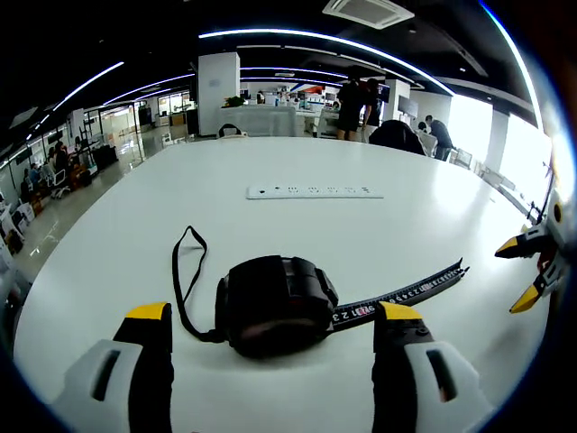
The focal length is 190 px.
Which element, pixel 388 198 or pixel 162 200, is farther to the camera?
pixel 388 198

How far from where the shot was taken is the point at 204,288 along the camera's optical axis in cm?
18.6

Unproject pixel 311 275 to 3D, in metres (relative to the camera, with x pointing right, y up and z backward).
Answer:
(0.019, -0.036, -0.116)

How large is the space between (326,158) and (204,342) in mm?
595

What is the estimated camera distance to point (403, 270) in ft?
0.693

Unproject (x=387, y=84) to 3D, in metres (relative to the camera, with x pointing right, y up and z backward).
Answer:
(3.309, 4.221, -4.151)

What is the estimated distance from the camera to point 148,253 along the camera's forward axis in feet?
0.719

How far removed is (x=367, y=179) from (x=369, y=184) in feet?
0.118

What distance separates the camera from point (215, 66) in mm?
3631

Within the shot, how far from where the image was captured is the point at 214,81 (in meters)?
3.875

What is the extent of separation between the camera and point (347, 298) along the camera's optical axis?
0.183m

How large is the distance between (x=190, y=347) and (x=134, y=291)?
0.344 ft

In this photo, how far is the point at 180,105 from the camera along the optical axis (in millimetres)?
4531

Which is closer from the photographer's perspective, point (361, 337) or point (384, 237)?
point (361, 337)

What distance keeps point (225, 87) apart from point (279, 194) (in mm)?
5264

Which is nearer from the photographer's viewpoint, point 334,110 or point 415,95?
point 334,110

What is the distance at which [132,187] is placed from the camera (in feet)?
1.306

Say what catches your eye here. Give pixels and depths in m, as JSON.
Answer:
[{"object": "white table", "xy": [135, 225], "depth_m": 0.266}]
